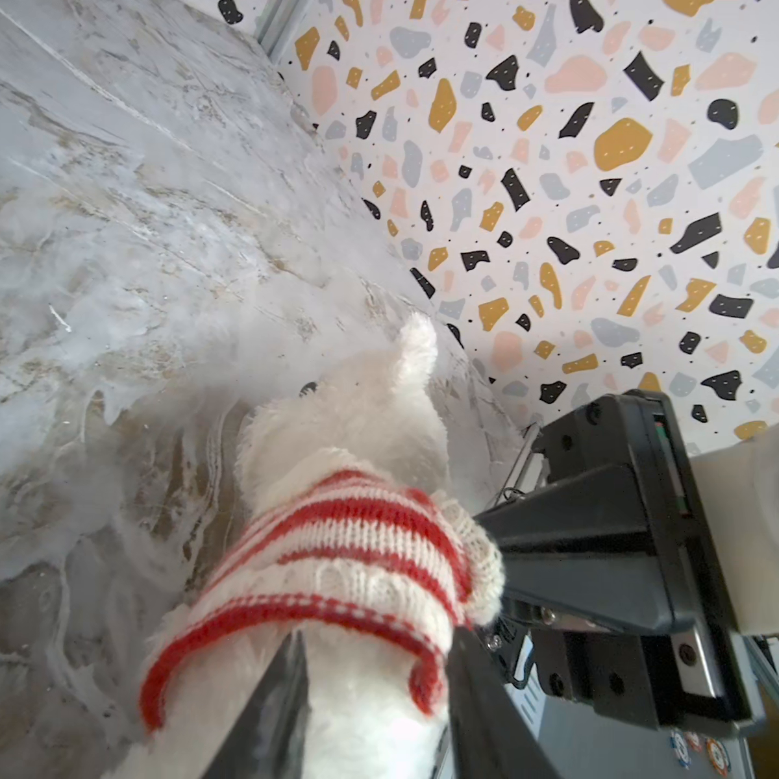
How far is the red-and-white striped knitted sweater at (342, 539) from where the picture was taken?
The depth is 11.2 centimetres.
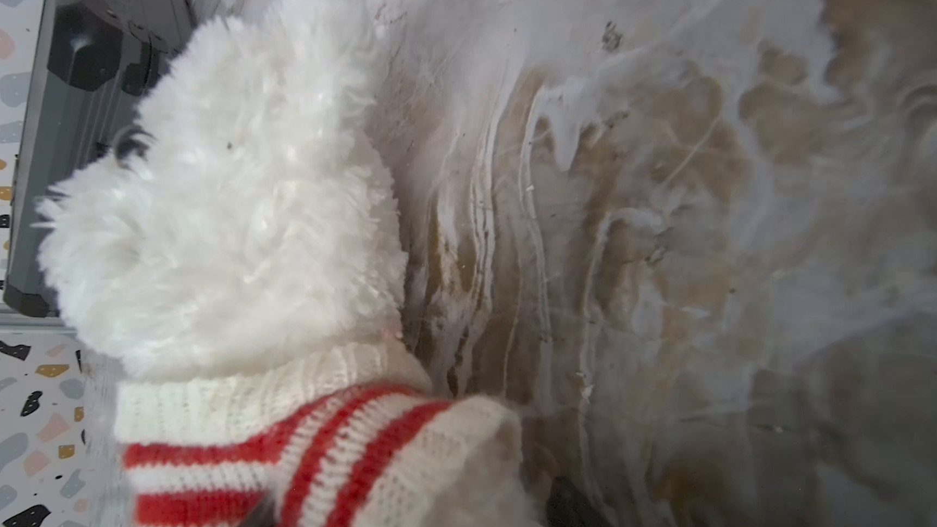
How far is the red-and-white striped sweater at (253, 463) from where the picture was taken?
The depth is 8.7 centimetres.
